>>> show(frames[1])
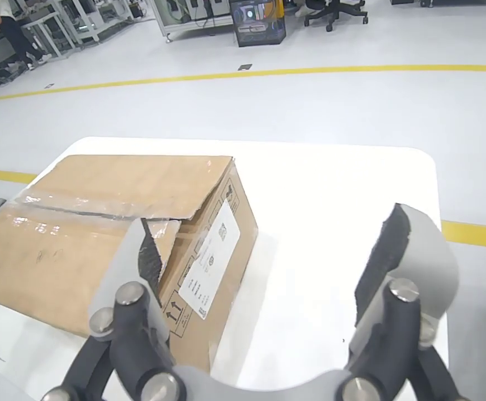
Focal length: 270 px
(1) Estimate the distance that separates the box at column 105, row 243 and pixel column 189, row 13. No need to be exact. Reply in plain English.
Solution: The 3D distance between the box at column 105, row 243 and pixel column 189, row 13 comes to 3.9m.
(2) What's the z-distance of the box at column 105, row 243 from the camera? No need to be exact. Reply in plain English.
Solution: From where the picture was taken, the box at column 105, row 243 is about 0.3m away.
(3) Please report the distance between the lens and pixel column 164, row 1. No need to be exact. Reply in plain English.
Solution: Along the camera's viewing axis, pixel column 164, row 1 is 3.4m out.
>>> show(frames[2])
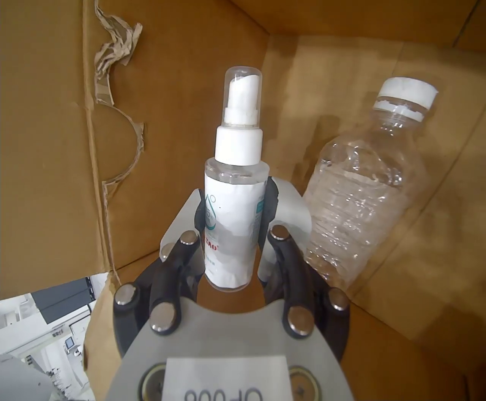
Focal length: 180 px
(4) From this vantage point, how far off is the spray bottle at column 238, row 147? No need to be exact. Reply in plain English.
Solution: The spray bottle at column 238, row 147 has a depth from the camera of 0.1m.
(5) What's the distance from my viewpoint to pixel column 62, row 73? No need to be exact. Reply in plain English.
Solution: From where the picture was taken, pixel column 62, row 73 is about 0.1m away.
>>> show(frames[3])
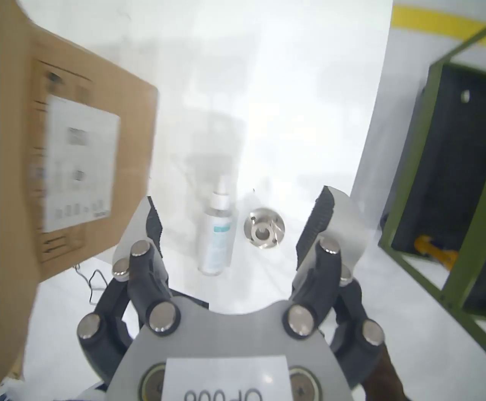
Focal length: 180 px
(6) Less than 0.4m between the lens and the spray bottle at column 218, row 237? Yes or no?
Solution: yes
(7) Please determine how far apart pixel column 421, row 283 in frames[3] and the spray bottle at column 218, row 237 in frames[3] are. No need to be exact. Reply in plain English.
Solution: Straight-line distance, pixel column 421, row 283 in frames[3] to the spray bottle at column 218, row 237 in frames[3]: 0.6m.
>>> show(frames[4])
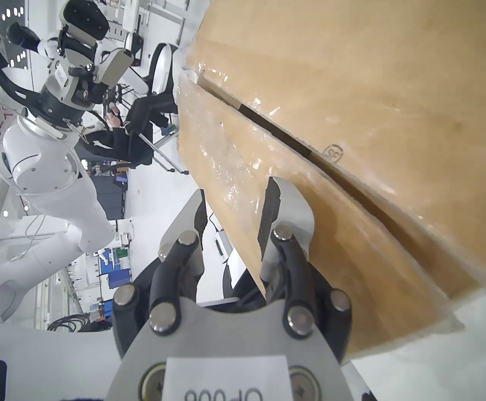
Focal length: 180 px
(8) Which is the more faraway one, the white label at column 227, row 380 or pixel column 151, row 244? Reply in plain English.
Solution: Ranking the white label at column 227, row 380 and pixel column 151, row 244 by depth, the farther comes out as pixel column 151, row 244.
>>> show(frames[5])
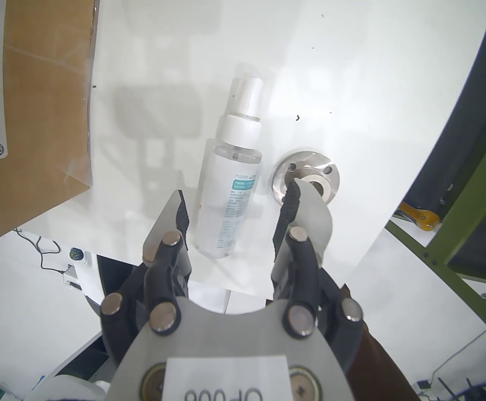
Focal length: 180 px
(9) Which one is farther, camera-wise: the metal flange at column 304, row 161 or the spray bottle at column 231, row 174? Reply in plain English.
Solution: Out of the metal flange at column 304, row 161 and the spray bottle at column 231, row 174, the one further from the camera is the metal flange.
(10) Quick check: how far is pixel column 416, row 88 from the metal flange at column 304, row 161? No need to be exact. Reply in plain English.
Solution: In the real scene, pixel column 416, row 88 and the metal flange at column 304, row 161 are separated by 0.1m, point to point.
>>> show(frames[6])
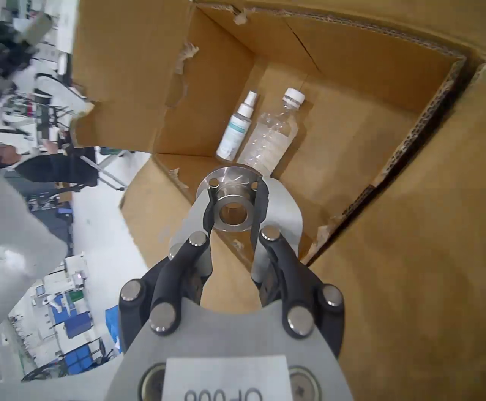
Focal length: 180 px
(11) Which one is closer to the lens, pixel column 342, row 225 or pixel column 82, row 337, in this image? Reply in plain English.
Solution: From the camera's viewpoint, the closer of pixel column 342, row 225 and pixel column 82, row 337 is pixel column 342, row 225.
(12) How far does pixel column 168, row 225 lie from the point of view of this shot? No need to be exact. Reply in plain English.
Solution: From where the picture was taken, pixel column 168, row 225 is about 0.3m away.
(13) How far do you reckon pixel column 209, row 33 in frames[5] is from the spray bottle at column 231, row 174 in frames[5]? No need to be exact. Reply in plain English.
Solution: The vector from pixel column 209, row 33 in frames[5] to the spray bottle at column 231, row 174 in frames[5] has a length of 0.1m.
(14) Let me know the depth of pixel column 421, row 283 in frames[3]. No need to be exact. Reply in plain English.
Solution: In camera coordinates, pixel column 421, row 283 in frames[3] has a depth of 0.4m.
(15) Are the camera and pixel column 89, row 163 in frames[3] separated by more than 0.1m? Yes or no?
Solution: yes
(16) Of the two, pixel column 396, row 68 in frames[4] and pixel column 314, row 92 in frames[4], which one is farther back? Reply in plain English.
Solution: From the camera's viewpoint, the farther of pixel column 396, row 68 in frames[4] and pixel column 314, row 92 in frames[4] is pixel column 314, row 92 in frames[4].
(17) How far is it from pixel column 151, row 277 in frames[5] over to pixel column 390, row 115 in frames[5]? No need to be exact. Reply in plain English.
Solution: The distance separating pixel column 151, row 277 in frames[5] and pixel column 390, row 115 in frames[5] is roughly 0.2m.
